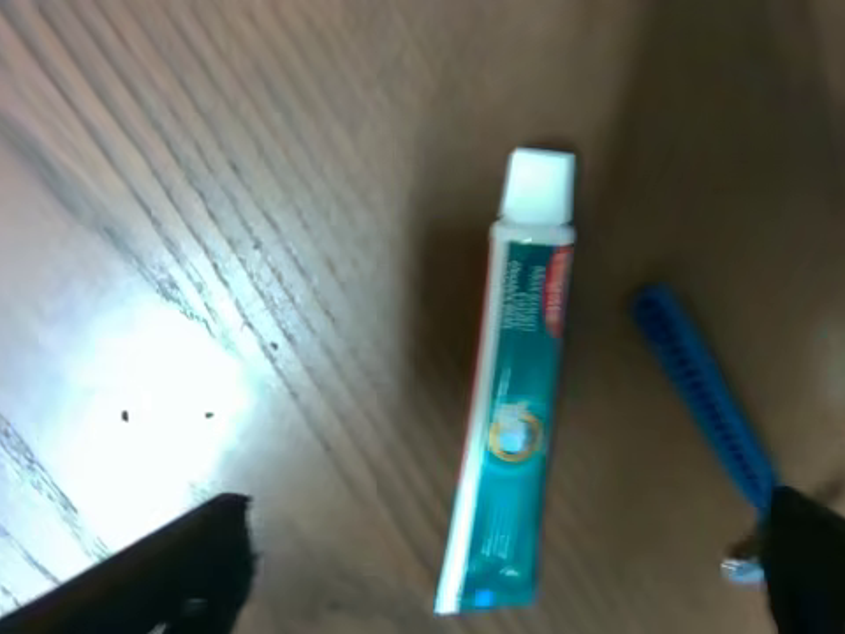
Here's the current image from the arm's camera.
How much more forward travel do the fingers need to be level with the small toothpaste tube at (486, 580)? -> 5.6 cm.
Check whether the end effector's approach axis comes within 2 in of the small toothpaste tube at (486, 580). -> No.
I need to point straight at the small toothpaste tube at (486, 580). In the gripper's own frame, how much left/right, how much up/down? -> Left by 0.2 cm, down by 8.3 cm.
